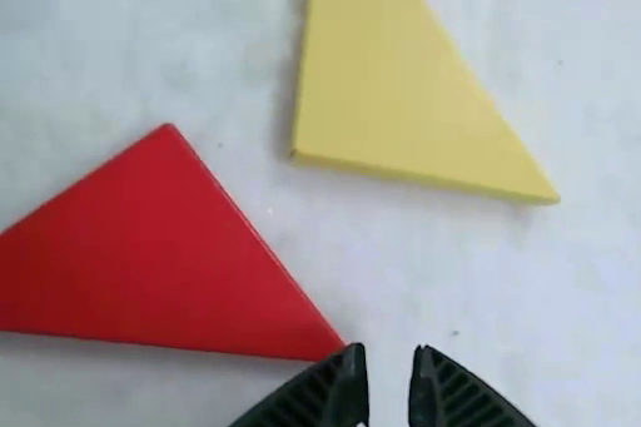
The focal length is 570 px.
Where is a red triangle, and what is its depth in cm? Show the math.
Position in the image: (143, 256)
Edges: (165, 346), (186, 142)
Apparent span = √((186 − 165)² + (346 − 142)²) = 205 px
Real span ≈ 4.6 cm
Distance from the camera = focal length × real span / apparent span = 570 × 4.6 / 205 = 12.8 cm
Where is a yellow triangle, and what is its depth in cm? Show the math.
Position in the image: (393, 105)
Edges: (419, 181), (445, 33)
Apparent span = √((445 − 419)² + (181 − 33)²) = 150 px
Real span ≈ 3.7 cm
Distance from the camera = focal length × real span / apparent span = 570 × 3.7 / 150 = 14.1 cm
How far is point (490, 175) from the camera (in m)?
0.143
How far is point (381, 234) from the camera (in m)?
0.147
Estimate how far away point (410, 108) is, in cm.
13.9
